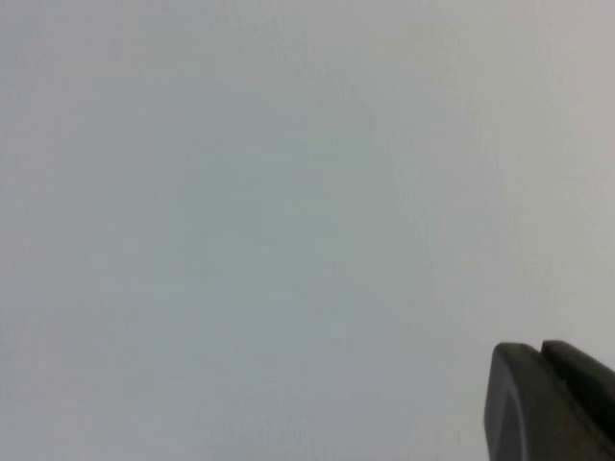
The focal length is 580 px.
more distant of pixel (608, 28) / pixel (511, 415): Pixel (608, 28)
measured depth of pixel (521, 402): 3.5 inches
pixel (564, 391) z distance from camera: 3.5 inches
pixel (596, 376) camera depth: 3.7 inches
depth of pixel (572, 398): 3.5 inches
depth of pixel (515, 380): 3.7 inches
